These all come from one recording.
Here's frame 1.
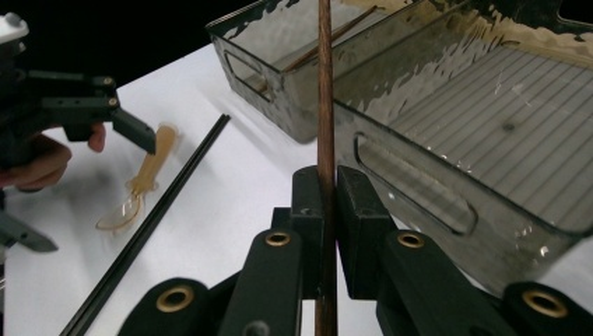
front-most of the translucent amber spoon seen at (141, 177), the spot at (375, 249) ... spot at (375, 249)
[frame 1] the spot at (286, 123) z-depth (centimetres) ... 27.7
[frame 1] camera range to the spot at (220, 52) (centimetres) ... 31.7
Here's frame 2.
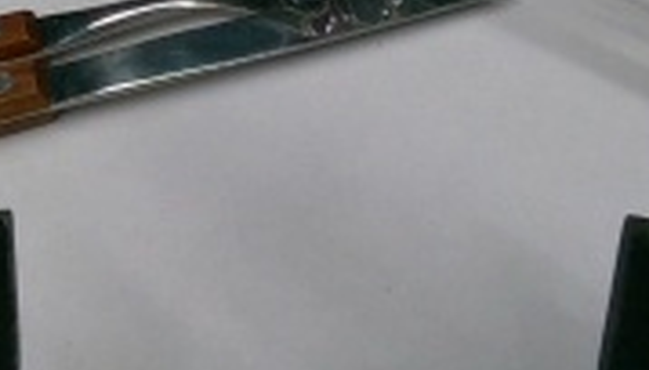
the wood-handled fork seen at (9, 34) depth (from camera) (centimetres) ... 16.9
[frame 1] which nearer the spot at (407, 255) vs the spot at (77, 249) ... spot at (407, 255)
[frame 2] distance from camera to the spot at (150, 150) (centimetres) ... 16.1
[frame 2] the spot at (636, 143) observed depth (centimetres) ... 16.4
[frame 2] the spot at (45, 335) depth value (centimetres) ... 13.4
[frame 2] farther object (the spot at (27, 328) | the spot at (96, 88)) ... spot at (96, 88)
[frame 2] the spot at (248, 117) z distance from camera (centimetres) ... 16.7
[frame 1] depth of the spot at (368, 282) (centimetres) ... 7.5
